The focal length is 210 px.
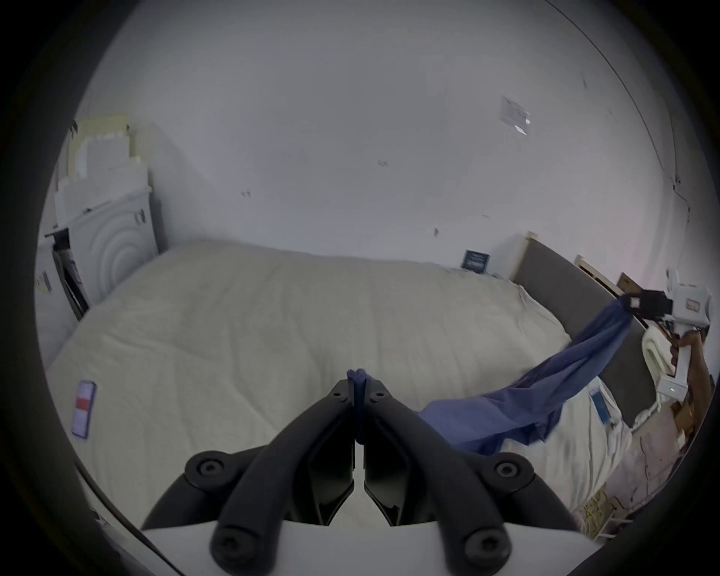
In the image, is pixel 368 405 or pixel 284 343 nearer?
pixel 368 405

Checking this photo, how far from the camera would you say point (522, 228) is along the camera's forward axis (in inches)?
40.84

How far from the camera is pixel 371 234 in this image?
1.039m

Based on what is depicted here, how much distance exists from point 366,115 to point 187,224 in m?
1.105

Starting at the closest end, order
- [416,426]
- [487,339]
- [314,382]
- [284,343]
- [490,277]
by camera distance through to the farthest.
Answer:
1. [416,426]
2. [314,382]
3. [284,343]
4. [487,339]
5. [490,277]

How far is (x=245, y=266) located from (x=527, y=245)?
4.890 feet

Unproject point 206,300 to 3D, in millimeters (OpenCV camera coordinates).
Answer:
(-497, 37, 569)

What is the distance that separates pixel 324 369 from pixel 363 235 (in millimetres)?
740

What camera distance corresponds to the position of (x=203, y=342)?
43.8cm

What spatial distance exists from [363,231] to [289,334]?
67.0cm

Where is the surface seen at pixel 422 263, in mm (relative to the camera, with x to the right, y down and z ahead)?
(327, -134, 1087)

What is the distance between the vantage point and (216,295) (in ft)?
1.974

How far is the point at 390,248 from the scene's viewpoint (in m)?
1.086

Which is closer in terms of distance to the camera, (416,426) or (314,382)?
(416,426)

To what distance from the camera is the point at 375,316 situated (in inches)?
25.82

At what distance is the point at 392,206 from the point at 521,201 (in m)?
0.799

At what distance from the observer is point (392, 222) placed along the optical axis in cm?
101.2

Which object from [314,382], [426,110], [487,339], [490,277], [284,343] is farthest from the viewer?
[490,277]

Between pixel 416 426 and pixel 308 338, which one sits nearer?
pixel 416 426

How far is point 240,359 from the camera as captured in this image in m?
0.432

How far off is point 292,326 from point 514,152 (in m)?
1.354

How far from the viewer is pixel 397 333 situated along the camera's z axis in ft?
1.988

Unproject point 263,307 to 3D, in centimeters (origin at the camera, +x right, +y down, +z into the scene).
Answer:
(-29.5, 5.8, 60.3)
